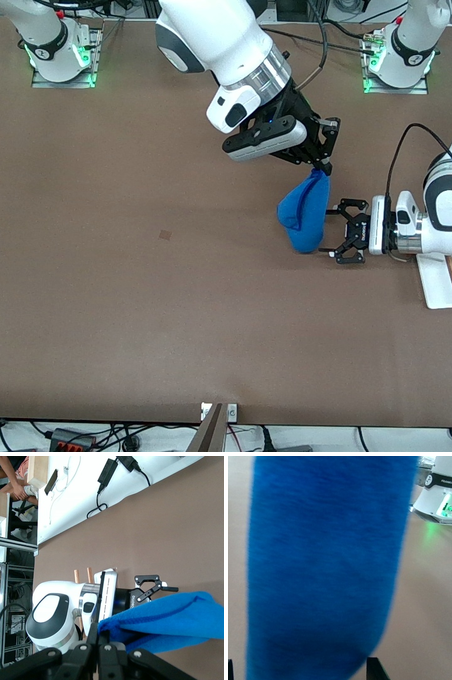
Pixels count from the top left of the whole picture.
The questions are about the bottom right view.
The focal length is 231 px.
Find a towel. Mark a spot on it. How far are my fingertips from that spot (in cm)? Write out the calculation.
Where the fingertips would meet: pixel (300, 663), depth ≈ 16.4 cm
Towel: pixel (325, 568), depth ≈ 12.2 cm
Forward = object depth - fingertip depth = 12.2 - 16.4 = -4.2 cm
Right of the fingertips ≈ 1.6 cm
Down from the fingertips ≈ -6.7 cm
Distance = √(forward² + right² + down²) = √((-4.2)² + 1.6² + (-6.7)²) = 8.1 cm
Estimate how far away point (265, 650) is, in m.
0.139
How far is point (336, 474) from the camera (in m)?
0.107
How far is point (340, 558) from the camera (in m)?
0.122
